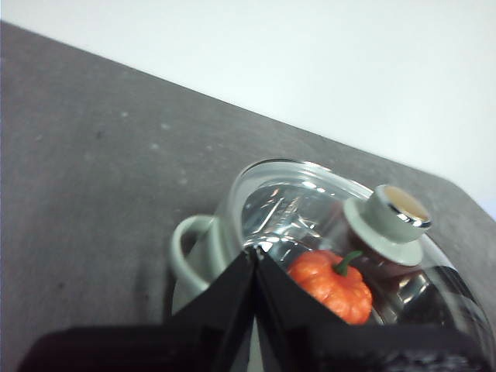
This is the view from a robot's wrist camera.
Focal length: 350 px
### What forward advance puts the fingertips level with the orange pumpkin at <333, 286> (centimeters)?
13.2 cm

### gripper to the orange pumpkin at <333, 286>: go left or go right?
Right

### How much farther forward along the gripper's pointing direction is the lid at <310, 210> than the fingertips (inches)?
9.2 in

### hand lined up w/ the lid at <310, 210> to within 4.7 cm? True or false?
False

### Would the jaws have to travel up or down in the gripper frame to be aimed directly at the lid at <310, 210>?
Down

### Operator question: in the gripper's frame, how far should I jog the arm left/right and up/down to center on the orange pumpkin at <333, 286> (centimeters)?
Right by 6.7 cm / down by 11.0 cm

